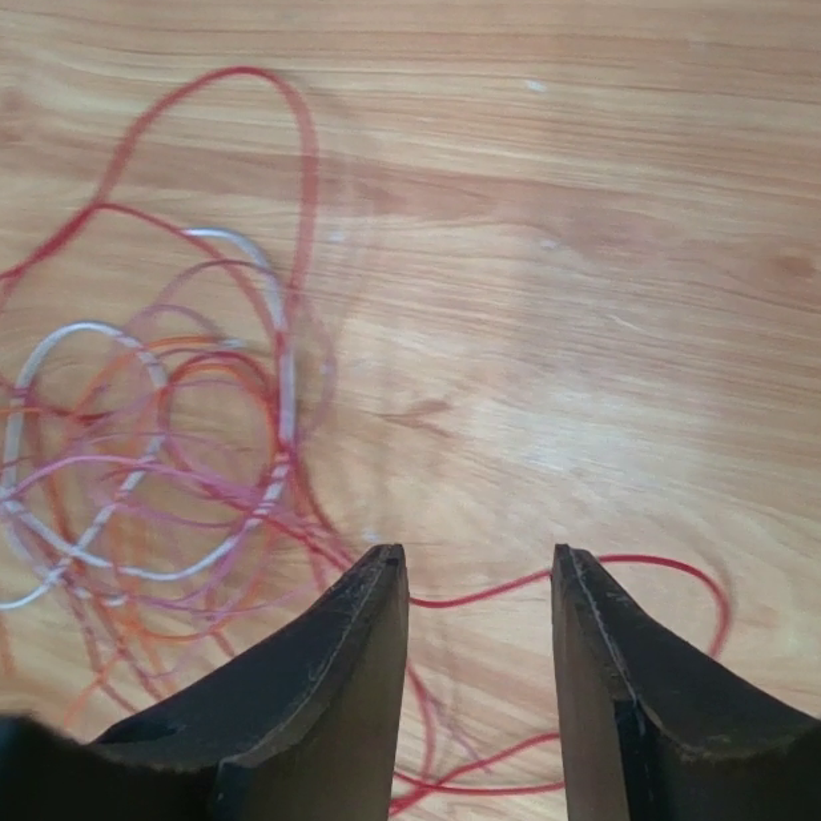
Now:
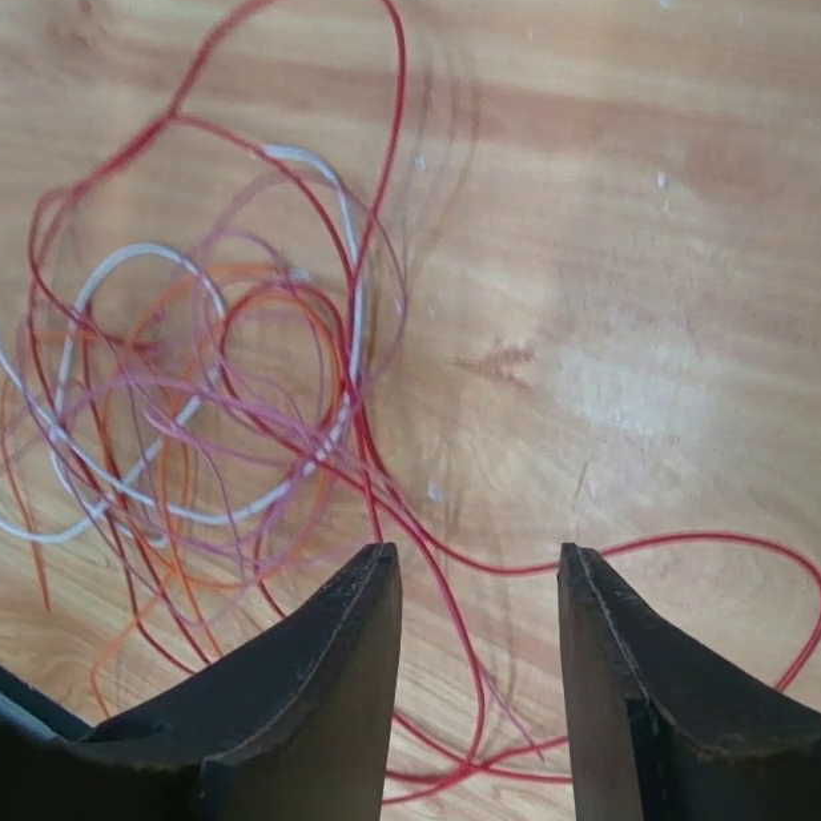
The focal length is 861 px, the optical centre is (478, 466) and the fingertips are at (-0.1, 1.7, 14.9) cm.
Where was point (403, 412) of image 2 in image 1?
[336, 464]
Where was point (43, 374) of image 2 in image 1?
out of view
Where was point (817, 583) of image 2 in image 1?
[714, 592]
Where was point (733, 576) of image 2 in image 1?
[642, 592]
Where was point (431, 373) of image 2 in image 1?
[360, 426]
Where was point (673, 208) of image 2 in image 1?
[561, 268]
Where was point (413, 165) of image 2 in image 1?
[327, 239]
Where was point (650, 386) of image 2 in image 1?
[554, 427]
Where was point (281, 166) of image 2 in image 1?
[204, 245]
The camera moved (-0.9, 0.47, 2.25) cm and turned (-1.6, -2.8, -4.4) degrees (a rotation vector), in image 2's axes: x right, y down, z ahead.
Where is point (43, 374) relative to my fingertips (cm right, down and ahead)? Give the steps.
In image 1: out of view, so can't triangulate
Depth by eye ≈ 33.6 cm
Right of the camera = (x - centre x) · depth / focal length = (43 - 478) · 33.6 / 861 = -17.0 cm
Down from the camera = (y - centre y) · depth / focal length = (374 - 466) · 33.6 / 861 = -3.6 cm
Offset = (right, down, depth) - fingertips = (-17.0, -3.6, 33.6) - (-0.1, 1.7, 14.9) = (-16.9, -5.3, 18.7) cm
Between the fingers? no
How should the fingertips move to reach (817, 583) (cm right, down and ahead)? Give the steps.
In image 1: (714, 592)
Lens distortion: small
With the camera's turn undone = (714, 592) rotated by (1.6, 2.8, 4.4) degrees = (749, 589)
Shift in x = 749 - 817 = -68 px
Pixels from centre = 749 - 478 = 271 px
Depth = (focal length · move right - pixels from centre · move ahead) / shift = (861 · (-0.9) - 271 · 2.25) / (-68) = (-774.9 - 609.75) / (-68) = -1384.65 / (-68) = 20.4 cm
Right of the camera = (x - centre x) · depth / focal length = (817 - 478) · 20.4 / 861 = 8.0 cm
Down from the camera = (y - centre y) · depth / focal length = (583 - 466) · 20.4 / 861 = 2.8 cm
Offset = (right, down, depth) - fingertips = (8.0, 2.8, 20.4) - (-0.1, 1.7, 14.9) = (8.1, 1.1, 5.5) cm
Between the fingers? no
